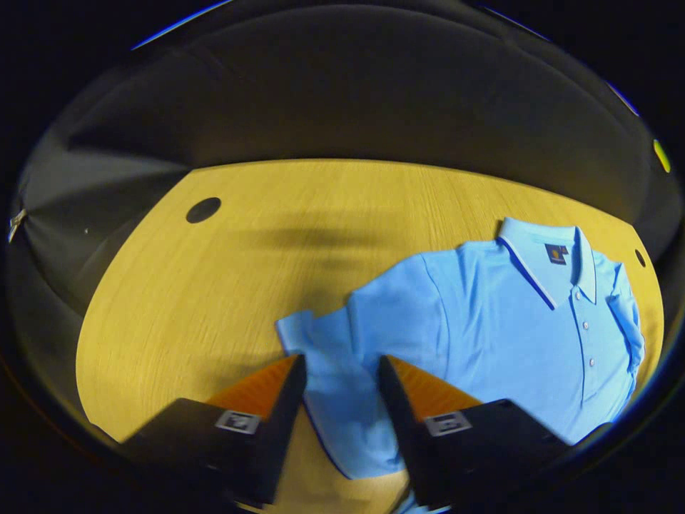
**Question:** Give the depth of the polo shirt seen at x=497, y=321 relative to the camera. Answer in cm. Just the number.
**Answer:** 14.1

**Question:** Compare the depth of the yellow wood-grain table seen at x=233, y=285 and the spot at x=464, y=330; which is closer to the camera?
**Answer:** spot at x=464, y=330

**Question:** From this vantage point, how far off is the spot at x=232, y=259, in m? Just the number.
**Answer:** 0.191

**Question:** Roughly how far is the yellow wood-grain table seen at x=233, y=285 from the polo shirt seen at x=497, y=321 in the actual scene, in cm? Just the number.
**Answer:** 21.5

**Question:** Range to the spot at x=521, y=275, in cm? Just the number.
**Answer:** 16.7

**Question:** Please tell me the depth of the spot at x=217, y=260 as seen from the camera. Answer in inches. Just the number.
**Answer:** 7.5

